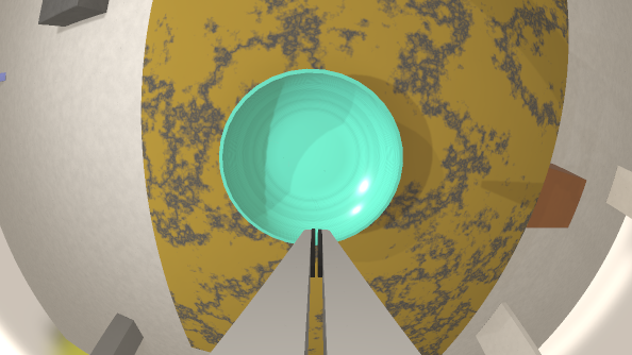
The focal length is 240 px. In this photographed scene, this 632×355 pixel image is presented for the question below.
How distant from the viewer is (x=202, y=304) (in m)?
0.296

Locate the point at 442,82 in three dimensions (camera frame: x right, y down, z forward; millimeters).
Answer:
(119, -90, 198)

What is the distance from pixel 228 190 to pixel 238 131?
0.165 ft

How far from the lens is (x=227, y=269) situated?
10.62 inches

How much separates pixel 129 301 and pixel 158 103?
7.169 ft

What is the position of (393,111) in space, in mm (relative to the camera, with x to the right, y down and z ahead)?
(70, -60, 208)

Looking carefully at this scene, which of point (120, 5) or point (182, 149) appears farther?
point (120, 5)

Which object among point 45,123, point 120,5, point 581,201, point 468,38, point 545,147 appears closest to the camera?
point 468,38

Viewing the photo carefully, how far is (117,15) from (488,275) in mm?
1676

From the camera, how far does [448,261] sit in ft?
0.895

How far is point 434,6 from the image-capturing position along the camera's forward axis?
0.171 meters

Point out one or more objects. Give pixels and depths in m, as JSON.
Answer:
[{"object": "bowl", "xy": [311, 155], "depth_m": 0.218}]

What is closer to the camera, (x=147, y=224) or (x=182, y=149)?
(x=182, y=149)

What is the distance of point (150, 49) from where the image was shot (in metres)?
0.180

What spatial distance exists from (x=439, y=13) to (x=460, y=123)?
11.2 cm

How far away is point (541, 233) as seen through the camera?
125.6 centimetres

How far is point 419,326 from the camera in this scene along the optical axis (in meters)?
0.323

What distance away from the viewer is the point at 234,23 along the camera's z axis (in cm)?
17.8
